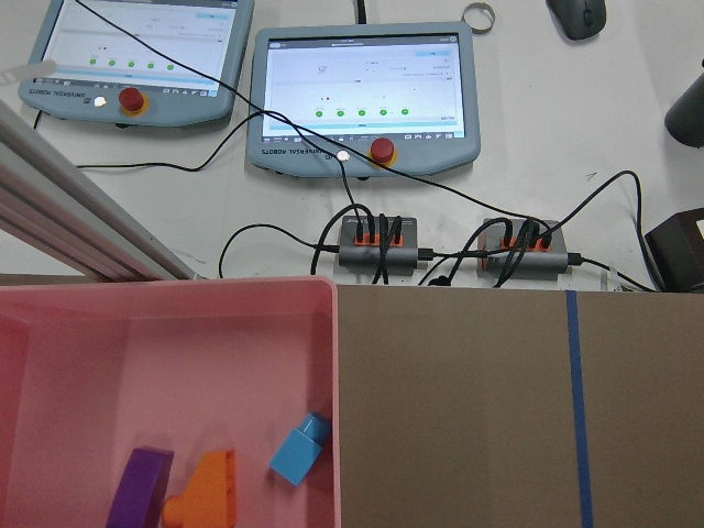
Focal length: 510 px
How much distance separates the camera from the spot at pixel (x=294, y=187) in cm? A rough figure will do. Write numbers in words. Sixty-seven centimetres.
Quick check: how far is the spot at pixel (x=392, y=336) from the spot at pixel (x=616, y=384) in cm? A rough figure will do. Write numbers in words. Twenty-one centimetres.
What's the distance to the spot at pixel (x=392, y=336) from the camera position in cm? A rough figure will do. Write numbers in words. Fifty centimetres.
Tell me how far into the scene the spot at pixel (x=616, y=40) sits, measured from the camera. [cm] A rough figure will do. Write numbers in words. Seventy-three centimetres.
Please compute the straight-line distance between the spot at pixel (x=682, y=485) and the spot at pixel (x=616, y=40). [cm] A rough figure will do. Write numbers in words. Fifty-nine centimetres.
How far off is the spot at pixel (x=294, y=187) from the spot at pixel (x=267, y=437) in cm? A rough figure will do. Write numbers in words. Thirty-three centimetres.
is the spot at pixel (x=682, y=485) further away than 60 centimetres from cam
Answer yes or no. No.
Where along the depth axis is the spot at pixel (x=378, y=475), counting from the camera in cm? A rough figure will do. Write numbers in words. Forty-six centimetres.
